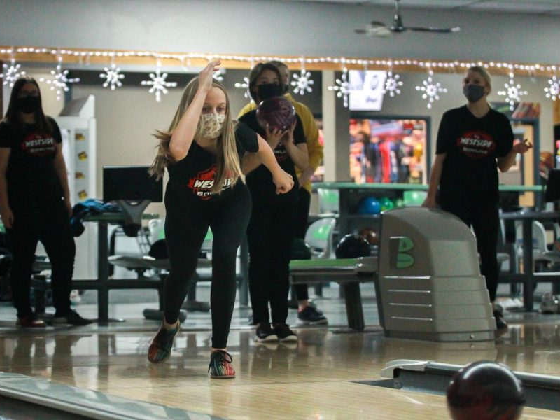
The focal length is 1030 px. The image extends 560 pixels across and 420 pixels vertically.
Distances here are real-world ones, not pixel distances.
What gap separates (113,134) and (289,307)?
7029 millimetres

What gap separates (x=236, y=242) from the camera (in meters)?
3.68

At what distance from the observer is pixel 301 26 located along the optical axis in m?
10.7

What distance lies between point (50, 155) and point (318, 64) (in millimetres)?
5267

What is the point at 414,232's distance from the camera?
16.6 feet

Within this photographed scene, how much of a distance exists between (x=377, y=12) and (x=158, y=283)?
5537 mm

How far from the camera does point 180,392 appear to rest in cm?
312

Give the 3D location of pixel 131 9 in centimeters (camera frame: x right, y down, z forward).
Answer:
(-144, -194, 996)

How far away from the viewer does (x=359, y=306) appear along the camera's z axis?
5741mm

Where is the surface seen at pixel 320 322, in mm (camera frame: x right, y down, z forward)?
(244, 680, 6222)

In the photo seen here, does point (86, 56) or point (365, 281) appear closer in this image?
point (365, 281)

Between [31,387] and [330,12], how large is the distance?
8460 millimetres

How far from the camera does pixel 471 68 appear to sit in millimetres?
5732

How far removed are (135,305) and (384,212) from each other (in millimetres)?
4123

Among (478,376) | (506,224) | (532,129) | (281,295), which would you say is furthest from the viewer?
(532,129)

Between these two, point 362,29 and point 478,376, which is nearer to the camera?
point 478,376

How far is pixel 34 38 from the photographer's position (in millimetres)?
9716

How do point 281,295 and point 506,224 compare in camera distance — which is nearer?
point 281,295

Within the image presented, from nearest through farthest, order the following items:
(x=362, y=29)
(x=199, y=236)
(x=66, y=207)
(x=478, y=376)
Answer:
(x=478, y=376) < (x=199, y=236) < (x=66, y=207) < (x=362, y=29)

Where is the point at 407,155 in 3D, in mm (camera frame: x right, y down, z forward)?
(1881, -809, 15129)

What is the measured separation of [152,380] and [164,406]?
2.78 ft

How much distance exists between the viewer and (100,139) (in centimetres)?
1434

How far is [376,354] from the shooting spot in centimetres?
438
